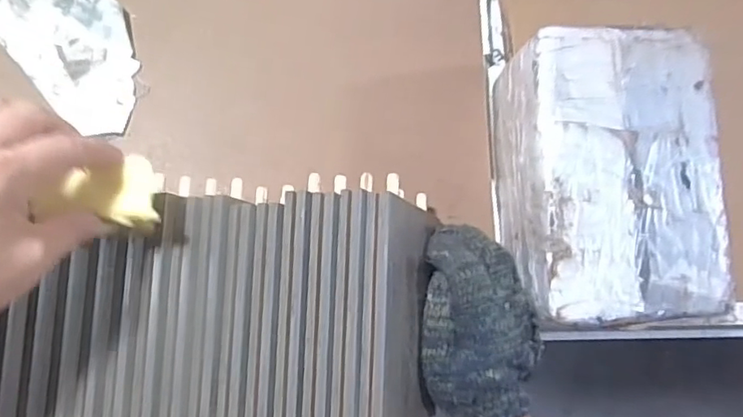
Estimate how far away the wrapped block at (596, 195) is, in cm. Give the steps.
Opposite edges: (609, 28), (609, 326)
Actual span ≈ 22.2 cm
Span in pixels = 326 - 28 = 298 px
Focal length ≈ 570 px
Depth = focal length * actual span / span in pixels = 570 * 22.2 / 298 = 42.5 cm
